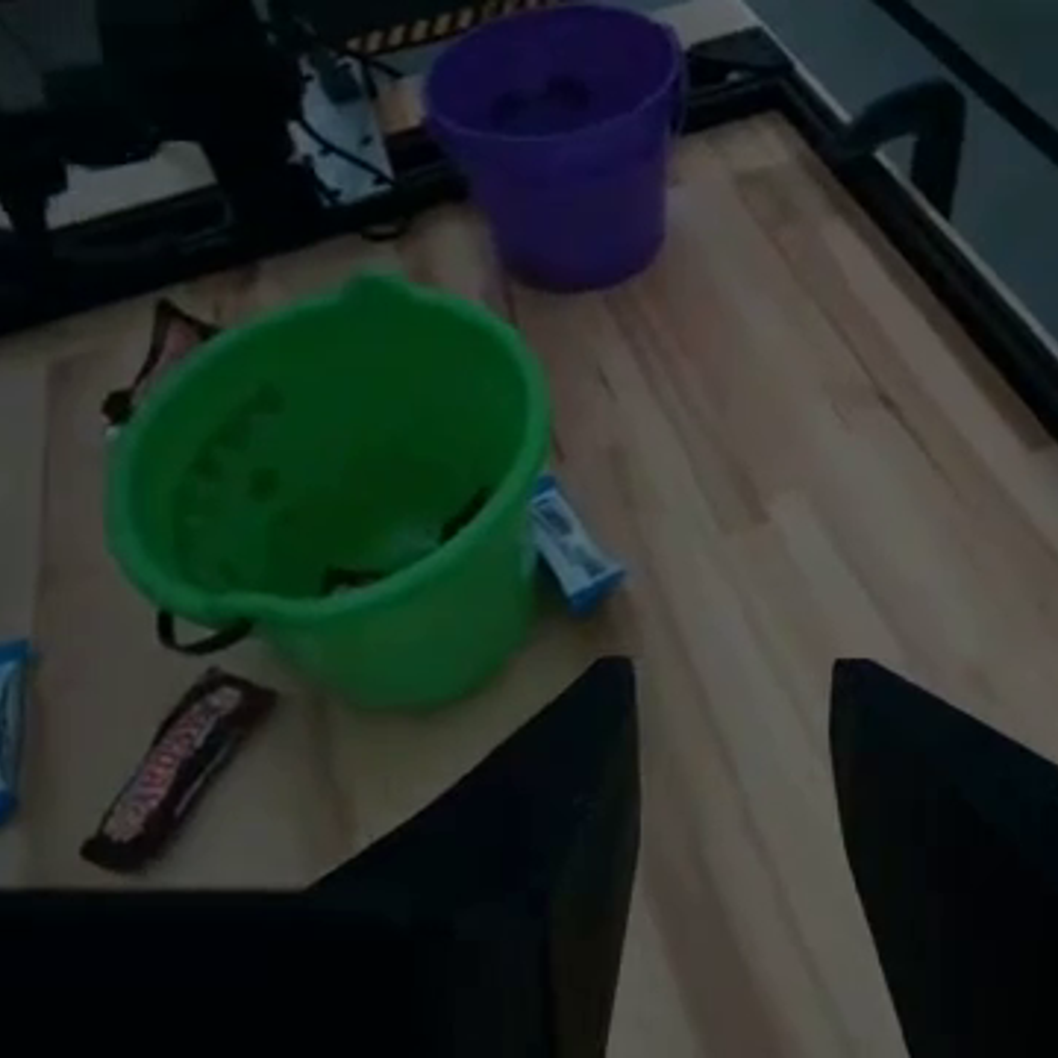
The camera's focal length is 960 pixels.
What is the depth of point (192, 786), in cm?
41.4
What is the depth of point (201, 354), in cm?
39.1
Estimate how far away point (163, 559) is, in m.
0.349
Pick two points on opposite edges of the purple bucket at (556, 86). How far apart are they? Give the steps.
Real size: about 12.3 cm
Edge pixels: (445, 148), (668, 148)
Apparent size = 668 - 445 = 223 px
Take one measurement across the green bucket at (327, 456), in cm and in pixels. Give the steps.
Real size: about 15.9 cm
Edge pixels: (111, 468), (527, 504)
Apparent size = sqrt((527 - 111)^2 + (504 - 468)^2) = 418 px
